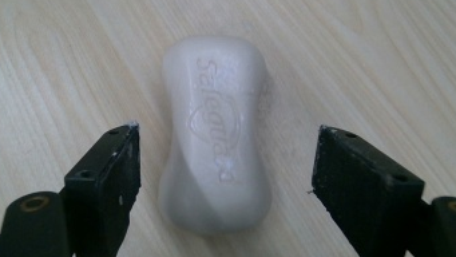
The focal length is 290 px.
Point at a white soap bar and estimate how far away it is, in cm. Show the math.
Position in the image: (214, 198)
Opposite edges: (215, 36), (215, 232)
Apparent span = 232 - 36 = 196 px
Physical span ≈ 8.9 cm
Distance from the camera = focal length * physical span / apparent span = 290 * 8.9 / 196 = 13.2 cm
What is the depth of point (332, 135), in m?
0.089
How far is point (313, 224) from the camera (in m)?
0.152
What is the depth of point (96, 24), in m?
0.164
